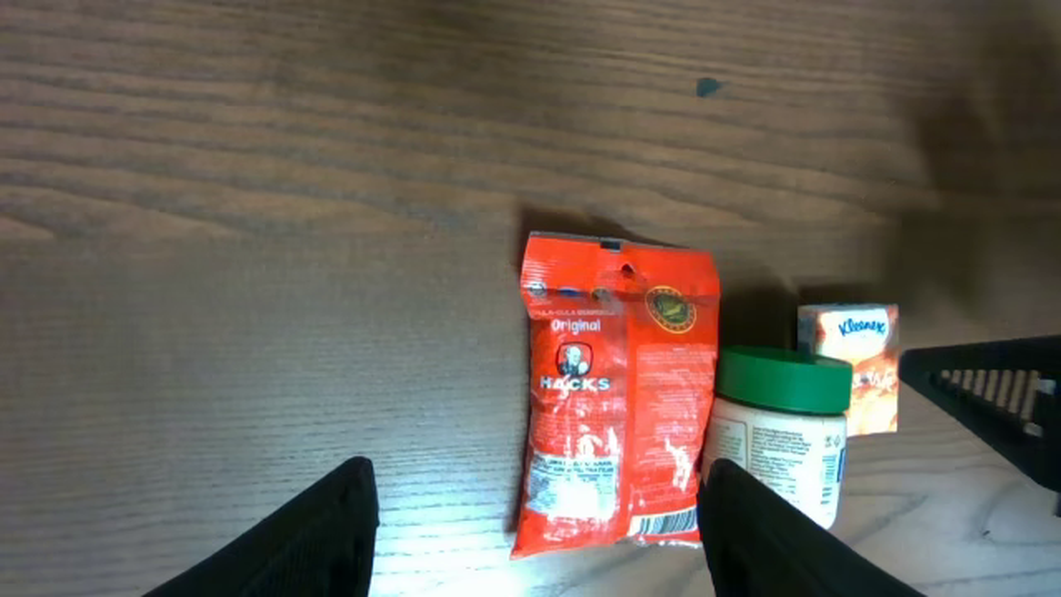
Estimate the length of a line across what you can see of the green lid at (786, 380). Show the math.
Real span ≈ 6.2 cm
Endpoints: (719, 369), (849, 391)
Span in pixels = √((849 - 719)² + (391 - 369)²) = 132 px
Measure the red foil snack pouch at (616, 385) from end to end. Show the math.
Real span ≈ 15.3 cm
Endpoints: (612, 542), (621, 241)
Span in pixels = √((621 - 612)² + (542 - 241)²) = 301 px
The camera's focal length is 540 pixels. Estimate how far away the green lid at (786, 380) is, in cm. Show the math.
Depth = focal length · real span / span in pixels = 540 · 6.2 / 132 = 25.4 cm
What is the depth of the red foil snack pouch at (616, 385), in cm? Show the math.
Depth = focal length · real span / span in pixels = 540 · 15.3 / 301 = 27.4 cm
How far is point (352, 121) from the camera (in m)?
0.255
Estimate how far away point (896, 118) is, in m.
0.327
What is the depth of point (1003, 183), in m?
0.350
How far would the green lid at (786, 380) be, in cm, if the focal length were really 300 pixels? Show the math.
Depth = focal length · real span / span in pixels = 300 · 6.2 / 132 = 14.1 cm
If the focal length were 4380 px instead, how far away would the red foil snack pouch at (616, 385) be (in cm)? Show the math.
Depth = focal length · real span / span in pixels = 4380 · 15.3 / 301 = 222.6 cm
